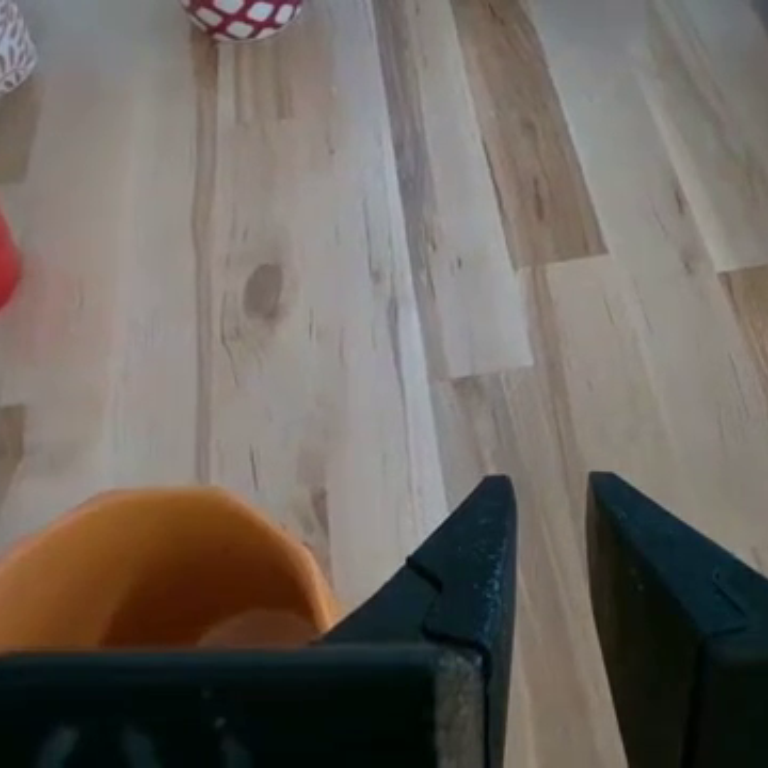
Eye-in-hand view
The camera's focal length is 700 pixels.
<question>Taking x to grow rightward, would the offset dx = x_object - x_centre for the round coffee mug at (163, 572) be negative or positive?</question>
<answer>negative</answer>
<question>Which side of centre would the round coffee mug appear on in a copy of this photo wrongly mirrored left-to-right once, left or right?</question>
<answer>right</answer>
